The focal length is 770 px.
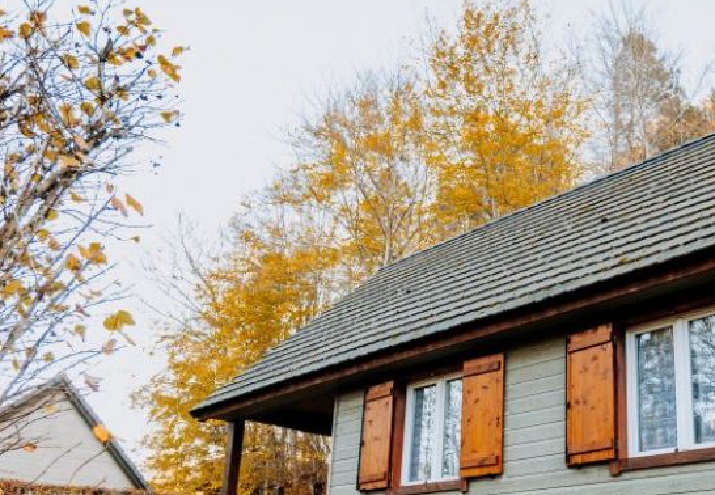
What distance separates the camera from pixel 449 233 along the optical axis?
19972 mm

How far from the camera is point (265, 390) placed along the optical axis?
431 inches

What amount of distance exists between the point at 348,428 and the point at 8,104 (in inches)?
303

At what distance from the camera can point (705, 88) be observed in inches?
895

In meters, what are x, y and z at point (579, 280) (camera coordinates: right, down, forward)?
(2.14, 0.31, 7.15)

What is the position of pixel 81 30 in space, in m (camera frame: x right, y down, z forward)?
(-0.93, -0.74, 3.20)

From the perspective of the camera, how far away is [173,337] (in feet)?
69.5

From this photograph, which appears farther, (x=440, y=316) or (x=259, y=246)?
(x=259, y=246)

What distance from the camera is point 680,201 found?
7.55m

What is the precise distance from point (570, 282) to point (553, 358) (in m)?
0.83

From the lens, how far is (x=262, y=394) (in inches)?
432

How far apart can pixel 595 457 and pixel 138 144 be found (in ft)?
16.4

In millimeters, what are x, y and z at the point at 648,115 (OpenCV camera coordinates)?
(8525, -3870, 21832)

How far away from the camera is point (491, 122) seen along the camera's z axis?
18418 mm

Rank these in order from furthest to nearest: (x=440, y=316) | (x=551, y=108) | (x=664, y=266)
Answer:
(x=551, y=108), (x=440, y=316), (x=664, y=266)

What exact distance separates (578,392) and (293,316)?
13.4 m

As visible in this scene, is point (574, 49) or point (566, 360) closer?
point (566, 360)

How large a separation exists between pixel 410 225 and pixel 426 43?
4476 mm

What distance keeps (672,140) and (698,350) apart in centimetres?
1797

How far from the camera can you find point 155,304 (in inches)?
842

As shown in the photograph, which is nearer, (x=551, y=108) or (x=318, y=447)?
(x=551, y=108)

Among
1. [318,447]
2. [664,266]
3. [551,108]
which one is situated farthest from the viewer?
[318,447]

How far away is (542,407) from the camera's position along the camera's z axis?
7447 millimetres
